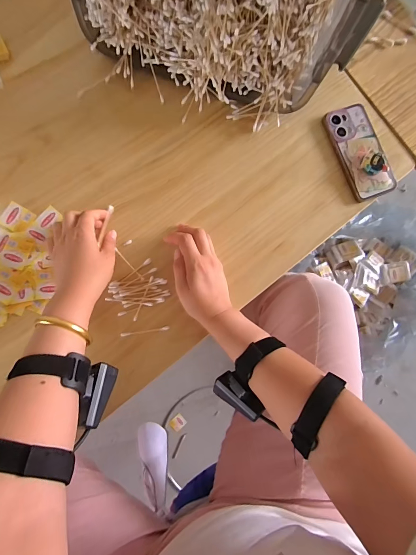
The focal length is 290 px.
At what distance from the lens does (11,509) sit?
20.8 cm

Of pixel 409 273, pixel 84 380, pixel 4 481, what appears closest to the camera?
pixel 4 481

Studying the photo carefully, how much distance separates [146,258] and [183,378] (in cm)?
60.2

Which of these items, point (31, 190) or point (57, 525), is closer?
point (57, 525)

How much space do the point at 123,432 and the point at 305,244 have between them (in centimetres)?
75.9

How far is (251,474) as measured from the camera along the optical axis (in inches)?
16.62

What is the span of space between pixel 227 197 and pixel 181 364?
2.061 feet

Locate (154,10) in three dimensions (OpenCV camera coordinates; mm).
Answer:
(-77, -382, 422)

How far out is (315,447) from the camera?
29.0 centimetres

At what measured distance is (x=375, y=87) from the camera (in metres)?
0.524

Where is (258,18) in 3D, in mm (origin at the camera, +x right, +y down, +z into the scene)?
(70, -360, 409)

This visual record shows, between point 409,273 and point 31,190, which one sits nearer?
point 31,190

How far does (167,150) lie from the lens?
0.478 meters

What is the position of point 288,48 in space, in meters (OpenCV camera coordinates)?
(0.117, -0.334, 0.430)

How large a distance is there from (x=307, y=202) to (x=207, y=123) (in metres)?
0.213

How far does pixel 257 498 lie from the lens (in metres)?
0.401

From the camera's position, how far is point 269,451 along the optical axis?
1.379 feet

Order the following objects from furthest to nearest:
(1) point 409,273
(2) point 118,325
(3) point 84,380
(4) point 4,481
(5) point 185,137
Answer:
(1) point 409,273
(5) point 185,137
(2) point 118,325
(3) point 84,380
(4) point 4,481

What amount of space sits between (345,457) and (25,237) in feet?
1.587

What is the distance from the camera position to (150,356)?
0.445 m

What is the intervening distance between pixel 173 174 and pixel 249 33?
218 millimetres

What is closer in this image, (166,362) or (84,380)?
(84,380)

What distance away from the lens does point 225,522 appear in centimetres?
35.2
